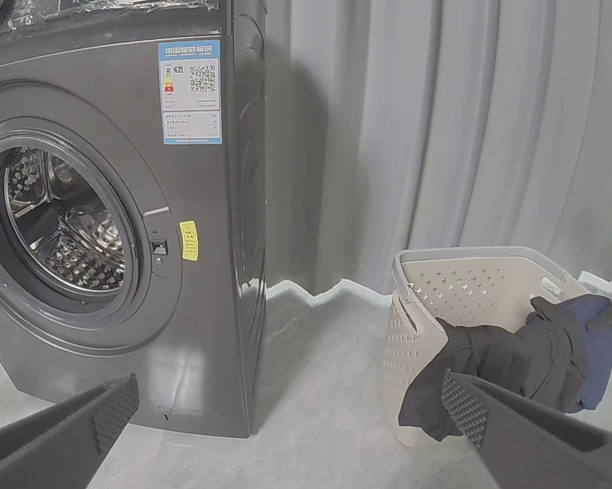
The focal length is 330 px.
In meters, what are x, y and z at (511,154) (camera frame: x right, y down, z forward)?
(0.644, -0.267, 0.904)

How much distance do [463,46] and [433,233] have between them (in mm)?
570

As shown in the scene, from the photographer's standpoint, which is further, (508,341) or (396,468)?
(396,468)

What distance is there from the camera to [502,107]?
2.840ft

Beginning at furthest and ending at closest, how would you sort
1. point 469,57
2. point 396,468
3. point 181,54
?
point 469,57, point 396,468, point 181,54

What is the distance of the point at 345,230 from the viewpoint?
3.360 ft

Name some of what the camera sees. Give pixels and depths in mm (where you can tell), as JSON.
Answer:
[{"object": "grey washing machine", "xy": [96, 199]}, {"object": "empty drum", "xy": [65, 218], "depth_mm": 699}]

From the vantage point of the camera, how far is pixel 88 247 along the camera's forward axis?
689mm

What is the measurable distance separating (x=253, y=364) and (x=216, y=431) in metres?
0.164

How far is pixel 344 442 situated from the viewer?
650 millimetres

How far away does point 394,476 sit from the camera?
58.0cm

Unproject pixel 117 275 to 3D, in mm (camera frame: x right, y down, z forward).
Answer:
(-379, 69, 599)

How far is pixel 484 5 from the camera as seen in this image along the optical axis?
2.216ft

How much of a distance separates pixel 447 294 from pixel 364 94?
582 millimetres

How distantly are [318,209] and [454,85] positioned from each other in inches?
20.91

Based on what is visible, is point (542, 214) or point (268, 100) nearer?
point (268, 100)

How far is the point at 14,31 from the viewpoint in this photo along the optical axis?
0.249 meters

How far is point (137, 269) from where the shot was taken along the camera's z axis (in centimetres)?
42.1
